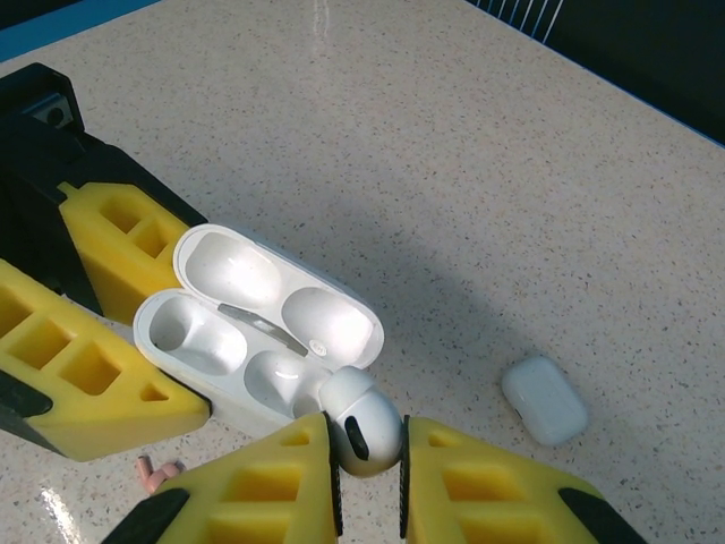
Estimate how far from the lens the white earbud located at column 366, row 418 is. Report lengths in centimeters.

8.4 centimeters

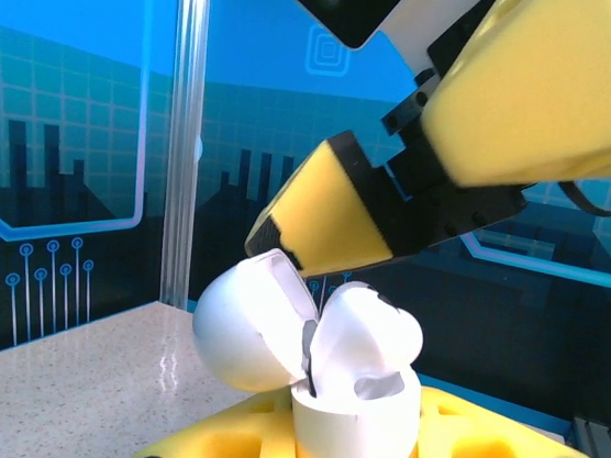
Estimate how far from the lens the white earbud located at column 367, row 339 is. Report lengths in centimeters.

7.0 centimeters

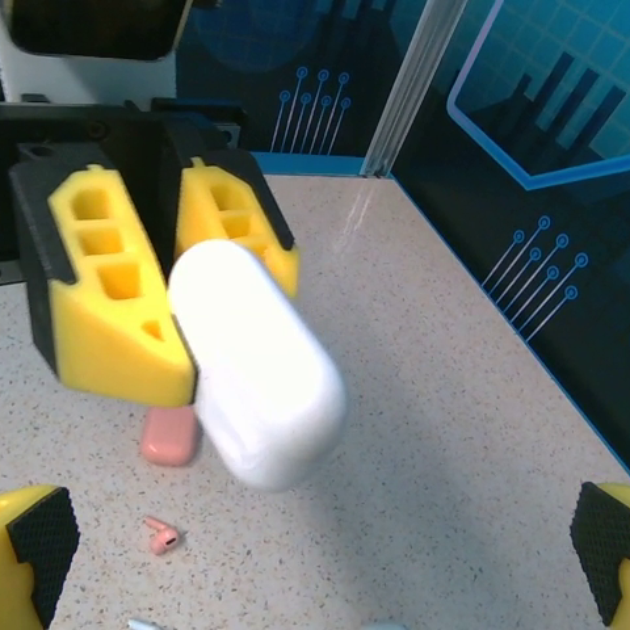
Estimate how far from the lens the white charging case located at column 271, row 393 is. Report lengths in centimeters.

10.6 centimeters

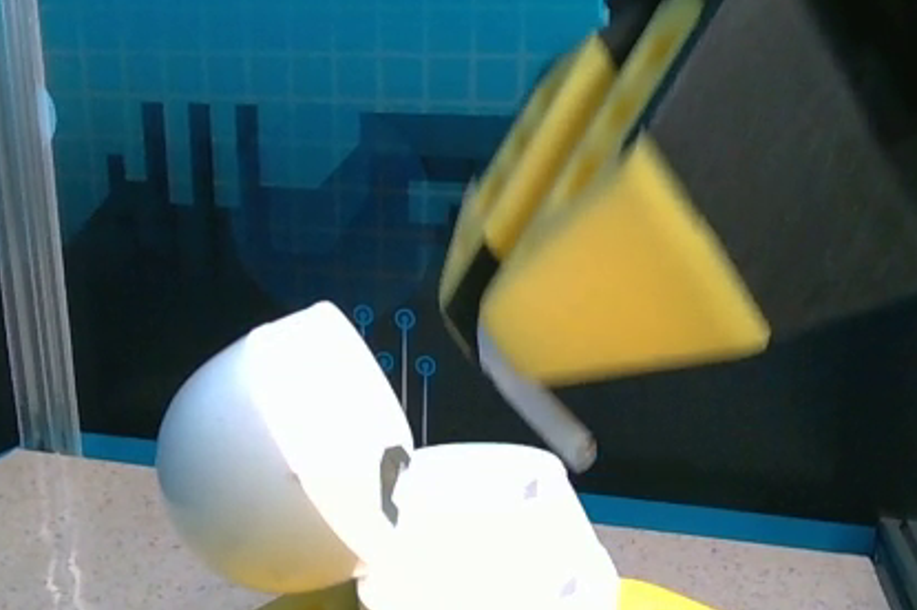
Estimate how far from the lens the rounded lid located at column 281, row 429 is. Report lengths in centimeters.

7.0 centimeters

